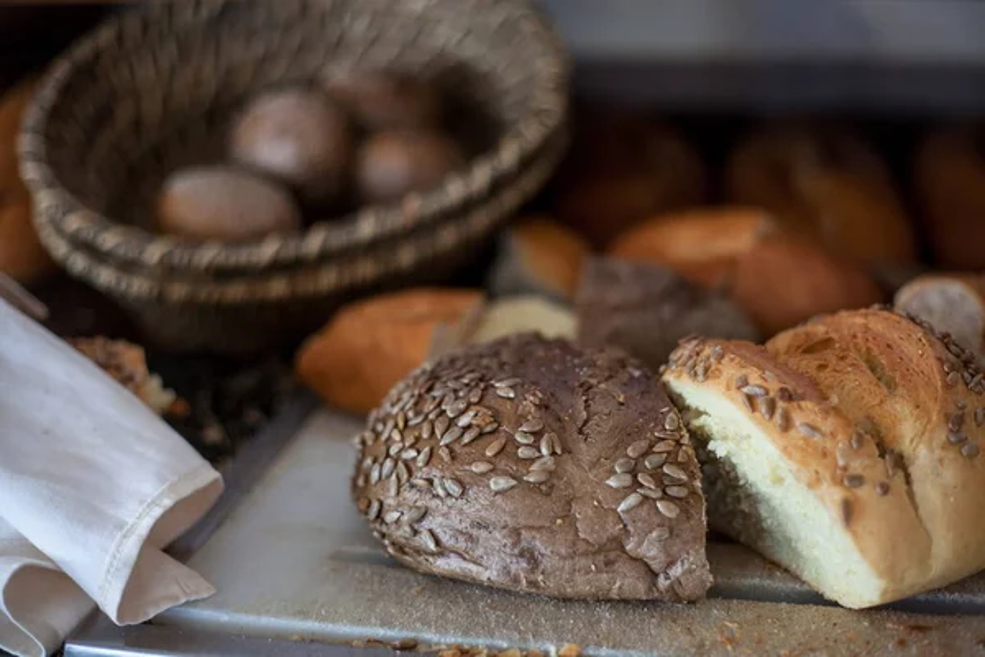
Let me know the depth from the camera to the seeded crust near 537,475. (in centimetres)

About 62.2 centimetres.

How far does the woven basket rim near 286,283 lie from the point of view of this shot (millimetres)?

The depth is 788 millimetres.

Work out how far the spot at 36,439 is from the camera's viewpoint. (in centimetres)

64.3 centimetres or so.

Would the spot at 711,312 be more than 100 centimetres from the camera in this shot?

No

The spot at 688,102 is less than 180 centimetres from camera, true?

Yes

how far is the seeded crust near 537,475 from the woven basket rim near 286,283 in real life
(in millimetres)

Just about 226 millimetres.

